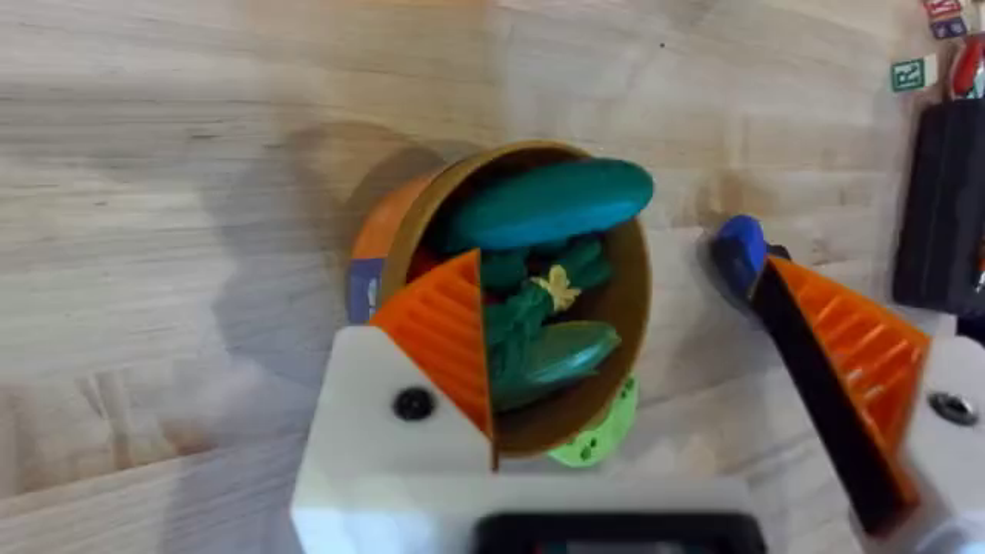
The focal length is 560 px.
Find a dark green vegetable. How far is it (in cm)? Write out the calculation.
Position in the image: (550, 203)
Endpoints: (448, 229), (651, 178)
Apparent size = √((651 − 448)² + (229 − 178)²) = 209 px
Real size ≈ 9.3 cm
Distance = focal length × real size / apparent size = 560 × 9.3 / 209 = 24.9 cm
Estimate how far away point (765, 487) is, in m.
0.515
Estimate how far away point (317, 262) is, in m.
0.292
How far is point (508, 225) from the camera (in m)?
0.247
